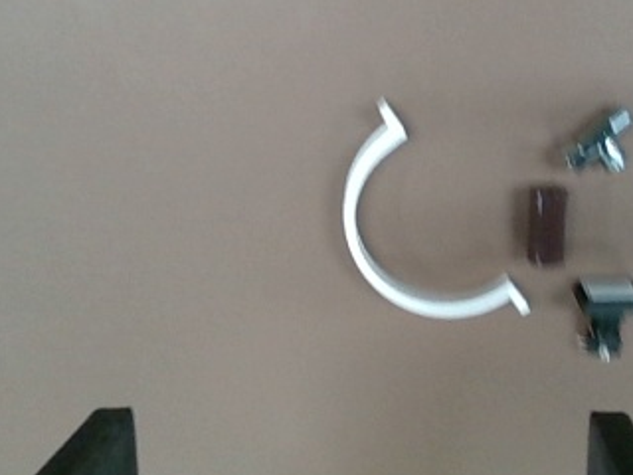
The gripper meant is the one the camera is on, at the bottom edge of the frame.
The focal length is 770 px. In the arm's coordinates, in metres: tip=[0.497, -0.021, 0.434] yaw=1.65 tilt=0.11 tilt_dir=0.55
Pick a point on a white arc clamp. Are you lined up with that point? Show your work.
White arc clamp: pixel (388, 137)
Where the gripper would land: (367, 144)
Error right in the picture ~ 0.016 m
Error up in the picture ~ 0.005 m
Picture right, in the arm's axes = (cos(yaw), sin(yaw)) = (cos(1.65), sin(1.65)) = (-0.079, 0.997)
Picture up, in the arm's axes = (-sin(yaw), cos(yaw)) = (-0.997, -0.079)
Move = error right * picture right + error up * picture up = 0.016 * (-0.079, 0.997) + 0.005 * (-0.997, -0.079) = (-0.006, 0.016) m
Target = tip + move = (0.497, -0.021) + (-0.006, 0.016) = (0.491, -0.005) m
Distance to move = sqrt((-0.006)**2 + 0.016**2) = 0.017 m
Lined up (within 0.02 m)? 0.017 < 0.02, so yes
